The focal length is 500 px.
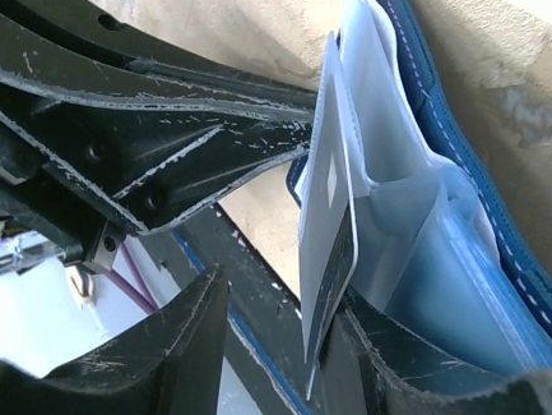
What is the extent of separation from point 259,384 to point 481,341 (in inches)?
8.83

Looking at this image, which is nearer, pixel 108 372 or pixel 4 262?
pixel 108 372

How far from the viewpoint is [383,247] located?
0.116m

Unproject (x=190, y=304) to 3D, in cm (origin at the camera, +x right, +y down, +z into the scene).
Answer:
(-1.8, 2.1, 10.8)

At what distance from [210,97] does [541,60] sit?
92 millimetres

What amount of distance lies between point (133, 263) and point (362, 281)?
0.382 metres

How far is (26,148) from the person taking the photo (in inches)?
6.13

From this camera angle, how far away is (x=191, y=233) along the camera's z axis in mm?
329

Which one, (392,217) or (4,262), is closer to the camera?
(392,217)

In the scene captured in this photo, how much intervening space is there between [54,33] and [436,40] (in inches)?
4.52

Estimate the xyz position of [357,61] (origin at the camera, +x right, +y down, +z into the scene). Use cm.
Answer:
(2.1, -3.8, 13.3)

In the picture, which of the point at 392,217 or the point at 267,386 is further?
the point at 267,386

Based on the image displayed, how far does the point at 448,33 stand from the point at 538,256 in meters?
0.062

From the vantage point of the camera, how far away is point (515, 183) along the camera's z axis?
5.03 inches

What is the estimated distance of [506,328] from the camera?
0.095m

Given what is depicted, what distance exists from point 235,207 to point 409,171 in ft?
0.532

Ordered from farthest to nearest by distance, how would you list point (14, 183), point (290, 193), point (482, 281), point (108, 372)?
point (290, 193)
point (14, 183)
point (482, 281)
point (108, 372)

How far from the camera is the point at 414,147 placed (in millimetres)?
116

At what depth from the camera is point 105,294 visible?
0.671 meters

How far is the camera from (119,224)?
186mm

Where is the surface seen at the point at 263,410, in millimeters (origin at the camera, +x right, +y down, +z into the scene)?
(-8, 127, 311)

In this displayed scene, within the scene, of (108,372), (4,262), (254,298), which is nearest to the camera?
(108,372)

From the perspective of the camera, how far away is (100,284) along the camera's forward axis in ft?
2.238
